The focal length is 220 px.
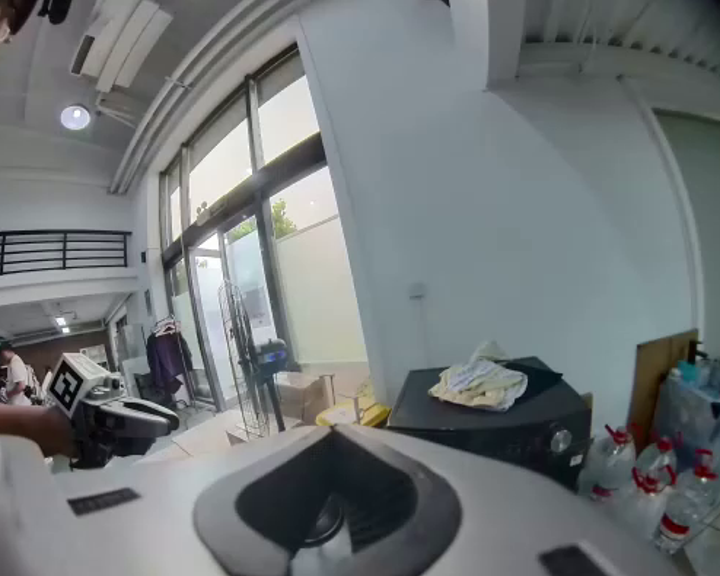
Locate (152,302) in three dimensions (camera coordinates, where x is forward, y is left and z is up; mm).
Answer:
(2758, 3471, -139)

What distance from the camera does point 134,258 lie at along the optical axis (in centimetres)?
299.5

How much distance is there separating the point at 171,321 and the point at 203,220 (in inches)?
58.04

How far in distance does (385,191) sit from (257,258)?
1.519m

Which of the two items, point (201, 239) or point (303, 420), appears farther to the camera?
point (201, 239)

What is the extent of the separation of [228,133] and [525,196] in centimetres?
338.4

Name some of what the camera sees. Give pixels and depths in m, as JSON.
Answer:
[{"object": "machine", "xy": [509, 414], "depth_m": 0.495}]

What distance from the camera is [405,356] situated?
1302 millimetres

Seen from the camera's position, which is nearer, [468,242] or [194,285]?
[468,242]

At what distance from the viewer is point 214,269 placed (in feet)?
8.804

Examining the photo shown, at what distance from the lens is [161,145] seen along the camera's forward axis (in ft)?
8.378

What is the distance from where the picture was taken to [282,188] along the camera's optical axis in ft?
6.774

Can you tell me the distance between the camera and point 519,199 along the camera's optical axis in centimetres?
106.4

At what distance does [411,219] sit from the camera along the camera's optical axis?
1.290m

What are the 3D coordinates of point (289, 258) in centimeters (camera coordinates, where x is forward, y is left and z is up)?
(204.1, 67.2, 29.0)

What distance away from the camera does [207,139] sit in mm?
2624

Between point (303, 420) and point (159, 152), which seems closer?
point (303, 420)

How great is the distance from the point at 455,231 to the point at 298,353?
170.8 cm
